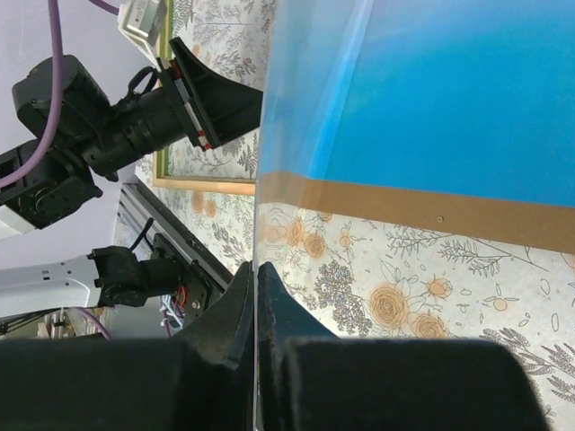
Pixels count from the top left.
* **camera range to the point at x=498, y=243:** 30.4cm.
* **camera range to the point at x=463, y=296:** 32.3cm.
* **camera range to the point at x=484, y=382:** 3.2cm.
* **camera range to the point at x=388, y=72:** 36.3cm.
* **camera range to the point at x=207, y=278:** 59.0cm.
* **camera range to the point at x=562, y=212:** 27.1cm.
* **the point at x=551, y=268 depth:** 28.0cm.
